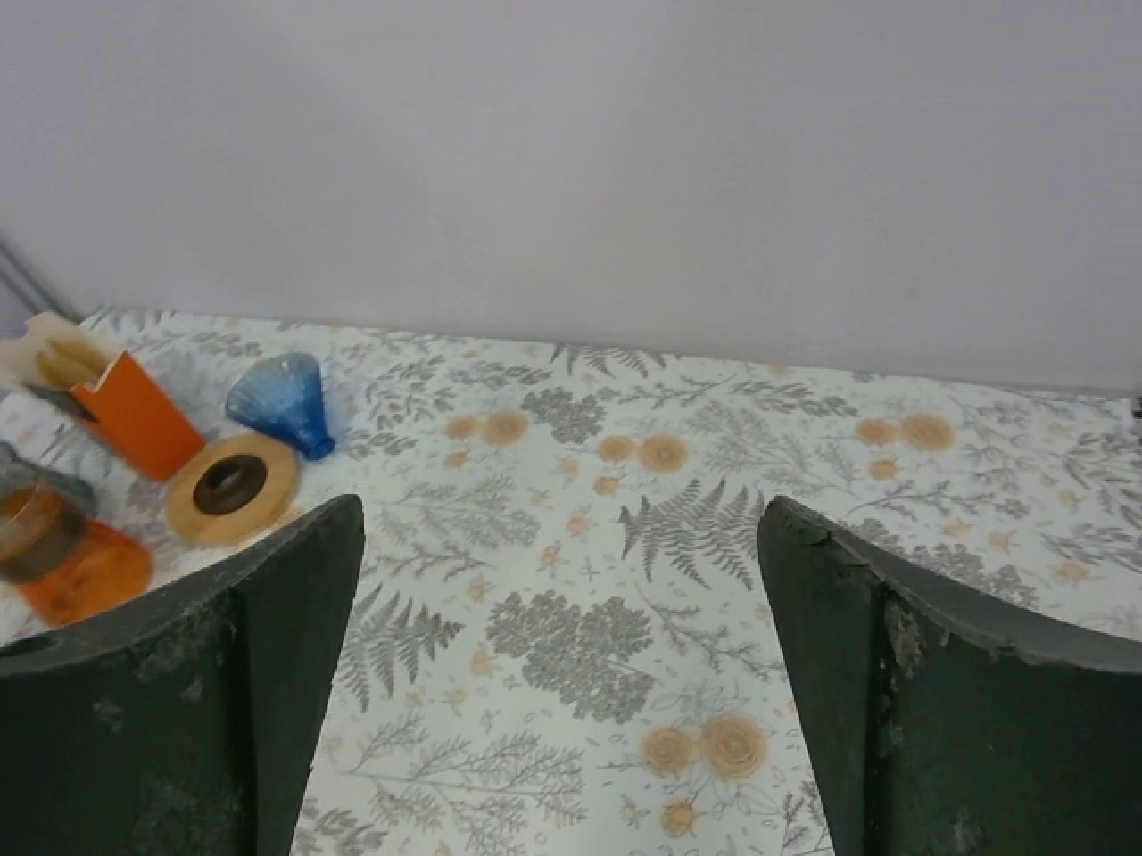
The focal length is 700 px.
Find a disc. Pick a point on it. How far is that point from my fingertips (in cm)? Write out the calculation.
Where the fingertips would meet: pixel (558, 513), depth ≈ 14.9 cm
Disc: pixel (236, 485), depth ≈ 62.5 cm
Forward = object depth − fingertip depth = 62.5 − 14.9 = 47.6 cm
Right of the fingertips ≈ -29.6 cm
Down from the fingertips ≈ 3.2 cm
Straight-line distance = √(forward² + right² + down²) = √(47.6² + (-29.6)² + 3.2²) = 56.1 cm
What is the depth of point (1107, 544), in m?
0.49
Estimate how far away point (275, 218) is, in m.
0.69
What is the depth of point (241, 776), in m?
0.09
